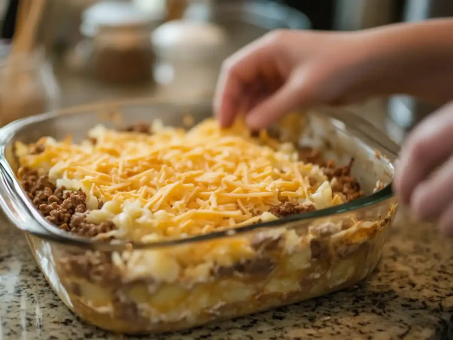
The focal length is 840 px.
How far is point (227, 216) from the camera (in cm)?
52.2
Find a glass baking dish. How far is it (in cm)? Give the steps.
Pixel: (211, 272)
Endpoints: (15, 226), (389, 226)
Span in pixels = 389 - 15 = 374 px
Real span: about 22.3 cm
Depth = focal length * real span / span in pixels = 840 * 22.3 / 374 = 50.1 cm
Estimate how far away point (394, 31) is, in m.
0.62
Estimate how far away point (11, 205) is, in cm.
50.5
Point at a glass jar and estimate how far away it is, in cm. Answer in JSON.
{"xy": [16, 82], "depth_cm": 73.1}
